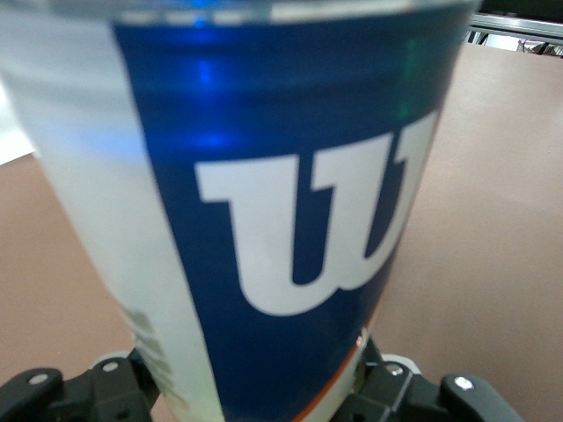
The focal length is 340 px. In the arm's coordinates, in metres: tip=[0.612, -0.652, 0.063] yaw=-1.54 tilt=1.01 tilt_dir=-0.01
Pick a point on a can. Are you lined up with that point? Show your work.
Can: pixel (256, 212)
Spot straight below the gripper: (262, 401)
Error right in the image ≈ 0.000 m
Error up in the image ≈ -0.044 m, ignoring height (the point only appears above the landing spot because of the viewpoint)
Image right, in the arm's axes = (cos(yaw), sin(yaw)) = (cos(-1.54), sin(-1.54)) = (0.031, -1.000)
Image up, in the arm's axes = (-sin(yaw), cos(yaw)) = (1.000, 0.031)
Move = error right · image right + error up · image up = 0.000 · (0.031, -1.000) + (-0.044) · (1.000, 0.031) = (-0.044, -0.001) m
Goal = tip + move = (0.612, -0.652) + (-0.044, -0.001) = (0.568, -0.653) m
Length of the move = √((-0.044)² + (-0.001)²) = 0.044 m
Lined up (within 0.02 m)? 0.044 ≥ 0.02, so no
